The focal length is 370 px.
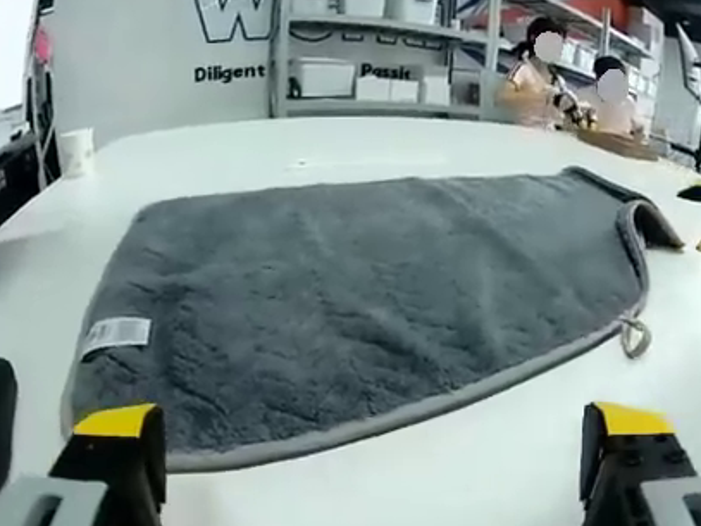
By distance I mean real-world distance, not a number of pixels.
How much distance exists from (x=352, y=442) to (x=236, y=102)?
273.8cm

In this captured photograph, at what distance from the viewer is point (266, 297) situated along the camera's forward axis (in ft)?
0.789

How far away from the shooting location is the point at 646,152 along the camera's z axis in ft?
3.464

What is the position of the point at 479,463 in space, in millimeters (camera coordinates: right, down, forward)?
(57, 91, 139)

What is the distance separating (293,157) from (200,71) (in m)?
2.269

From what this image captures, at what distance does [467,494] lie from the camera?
12.6 cm

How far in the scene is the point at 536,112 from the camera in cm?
144.2

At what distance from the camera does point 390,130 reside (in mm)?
897

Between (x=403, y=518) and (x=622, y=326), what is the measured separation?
214 mm

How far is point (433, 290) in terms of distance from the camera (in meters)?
0.255

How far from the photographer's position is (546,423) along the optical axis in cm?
15.5

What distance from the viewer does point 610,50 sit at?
285.5cm

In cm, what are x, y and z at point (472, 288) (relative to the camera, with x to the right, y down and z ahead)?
(9.0, 1.9, 25.8)

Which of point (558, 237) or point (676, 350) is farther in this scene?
point (558, 237)

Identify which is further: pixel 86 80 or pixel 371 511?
pixel 86 80

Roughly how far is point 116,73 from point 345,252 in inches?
107.39

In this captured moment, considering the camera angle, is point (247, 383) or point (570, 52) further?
point (570, 52)

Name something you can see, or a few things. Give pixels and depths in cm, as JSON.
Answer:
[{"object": "white label", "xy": [114, 335], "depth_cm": 18.9}, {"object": "grey towel", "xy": [364, 285], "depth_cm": 25.9}, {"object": "white cup", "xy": [76, 149], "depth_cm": 50.4}]
